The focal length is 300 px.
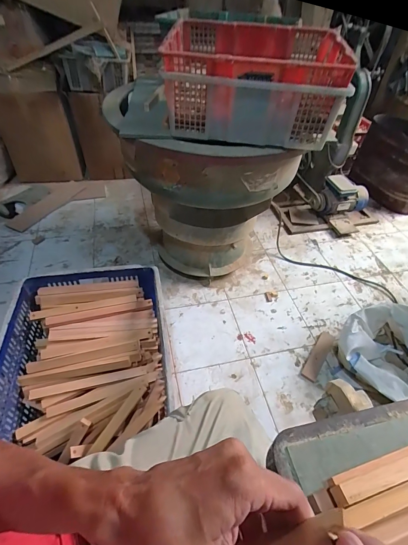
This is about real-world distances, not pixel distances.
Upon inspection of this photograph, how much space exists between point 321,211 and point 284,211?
0.718ft

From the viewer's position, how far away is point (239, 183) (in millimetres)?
951

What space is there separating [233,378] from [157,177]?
2.563 ft

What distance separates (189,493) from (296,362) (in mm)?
1103

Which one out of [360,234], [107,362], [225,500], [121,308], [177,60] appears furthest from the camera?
[360,234]

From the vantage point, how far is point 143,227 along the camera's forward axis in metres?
1.781

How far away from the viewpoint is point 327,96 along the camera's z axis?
2.397ft

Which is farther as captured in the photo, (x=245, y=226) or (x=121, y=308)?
(x=245, y=226)

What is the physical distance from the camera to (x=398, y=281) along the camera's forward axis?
60.65 inches

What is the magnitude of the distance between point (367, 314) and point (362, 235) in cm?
79.7

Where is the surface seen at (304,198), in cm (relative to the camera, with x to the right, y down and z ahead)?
(68.5, -50.6, 203.3)

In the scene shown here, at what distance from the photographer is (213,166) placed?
875 mm

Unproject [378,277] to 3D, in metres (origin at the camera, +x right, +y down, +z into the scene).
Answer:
(0.910, 0.028, 1.550)

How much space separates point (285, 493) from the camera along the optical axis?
0.601ft

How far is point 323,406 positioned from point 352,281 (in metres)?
1.221

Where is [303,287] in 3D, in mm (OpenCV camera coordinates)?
(487, 73, 1467)

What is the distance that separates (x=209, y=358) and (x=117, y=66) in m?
1.630

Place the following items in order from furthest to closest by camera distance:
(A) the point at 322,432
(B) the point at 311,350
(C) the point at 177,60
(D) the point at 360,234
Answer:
(D) the point at 360,234, (B) the point at 311,350, (C) the point at 177,60, (A) the point at 322,432

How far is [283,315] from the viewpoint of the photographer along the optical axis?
134.4 cm

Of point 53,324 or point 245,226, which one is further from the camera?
point 245,226

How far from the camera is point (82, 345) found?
0.859 meters

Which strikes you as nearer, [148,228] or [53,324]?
[53,324]

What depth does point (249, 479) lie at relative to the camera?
17.5 cm
